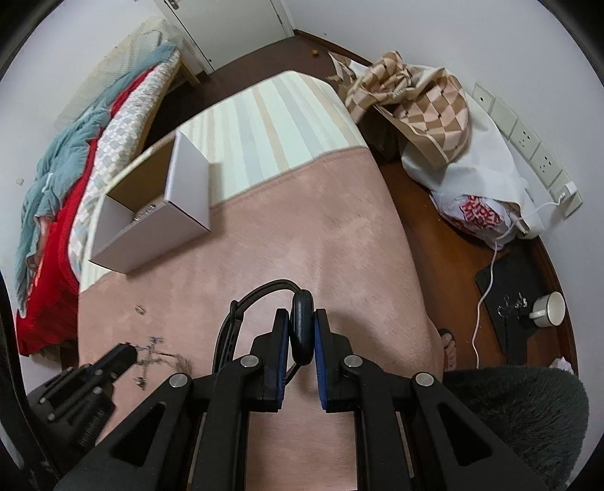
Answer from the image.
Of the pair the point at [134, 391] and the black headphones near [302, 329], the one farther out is the point at [134, 391].
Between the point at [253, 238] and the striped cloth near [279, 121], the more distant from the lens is the striped cloth near [279, 121].
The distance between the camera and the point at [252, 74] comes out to 1319 mm.
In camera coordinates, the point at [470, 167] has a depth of 448 mm.
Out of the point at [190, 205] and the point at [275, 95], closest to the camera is the point at [190, 205].
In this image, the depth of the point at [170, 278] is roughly 251 mm.
